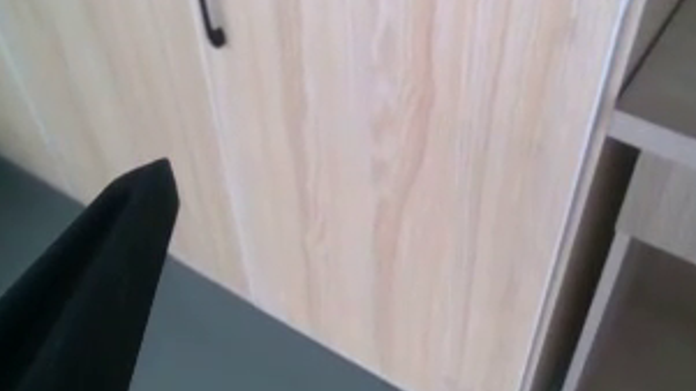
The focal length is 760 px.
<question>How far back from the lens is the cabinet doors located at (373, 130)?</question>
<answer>718 mm.</answer>
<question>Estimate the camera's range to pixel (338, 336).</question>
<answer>1004 mm.</answer>
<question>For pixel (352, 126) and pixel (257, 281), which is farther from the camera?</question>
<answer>Pixel (257, 281).</answer>
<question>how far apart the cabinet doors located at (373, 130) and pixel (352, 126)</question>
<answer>22 mm.</answer>
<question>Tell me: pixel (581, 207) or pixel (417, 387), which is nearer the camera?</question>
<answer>Pixel (581, 207).</answer>
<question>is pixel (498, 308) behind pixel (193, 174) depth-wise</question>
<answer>No.</answer>
